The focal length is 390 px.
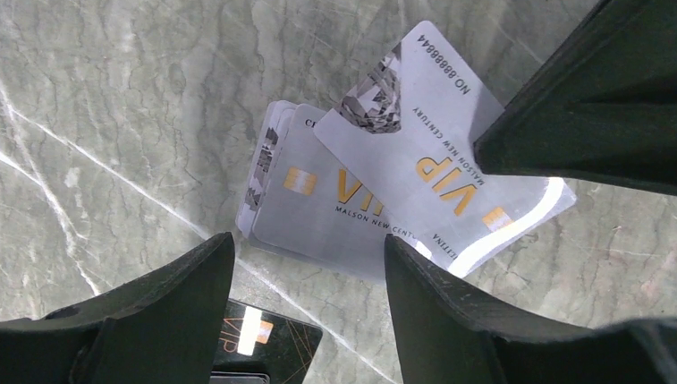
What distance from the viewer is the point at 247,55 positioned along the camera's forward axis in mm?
145

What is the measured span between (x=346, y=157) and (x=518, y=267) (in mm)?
95

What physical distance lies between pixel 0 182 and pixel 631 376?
0.199 m

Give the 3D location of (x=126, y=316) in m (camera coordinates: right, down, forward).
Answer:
(-0.040, 0.023, 0.070)

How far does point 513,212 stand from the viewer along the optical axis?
0.151 meters

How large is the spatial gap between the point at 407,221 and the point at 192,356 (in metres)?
0.089

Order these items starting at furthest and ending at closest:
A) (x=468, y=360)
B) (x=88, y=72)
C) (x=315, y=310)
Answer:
(x=315, y=310) → (x=88, y=72) → (x=468, y=360)

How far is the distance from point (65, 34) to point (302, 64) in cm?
8.8

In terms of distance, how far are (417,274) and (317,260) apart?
0.195 ft

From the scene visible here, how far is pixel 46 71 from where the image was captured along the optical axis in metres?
0.141

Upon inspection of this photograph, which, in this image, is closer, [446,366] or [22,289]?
[446,366]

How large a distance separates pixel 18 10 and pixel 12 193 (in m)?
0.070

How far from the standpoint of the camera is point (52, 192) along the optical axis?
15.1cm

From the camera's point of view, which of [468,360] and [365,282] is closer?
[468,360]

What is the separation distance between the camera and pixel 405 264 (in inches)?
4.42

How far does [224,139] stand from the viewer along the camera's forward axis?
0.152m

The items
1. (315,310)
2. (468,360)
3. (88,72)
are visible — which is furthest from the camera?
(315,310)

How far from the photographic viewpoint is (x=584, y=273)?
0.177 m

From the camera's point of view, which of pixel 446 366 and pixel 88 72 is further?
pixel 88 72

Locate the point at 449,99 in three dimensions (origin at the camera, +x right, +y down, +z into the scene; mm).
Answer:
(39, -33, 138)

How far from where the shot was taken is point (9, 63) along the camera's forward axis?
0.139m

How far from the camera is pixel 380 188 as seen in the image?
14.8cm

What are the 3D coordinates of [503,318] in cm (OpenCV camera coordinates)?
(3.1, 2.4, 7.3)
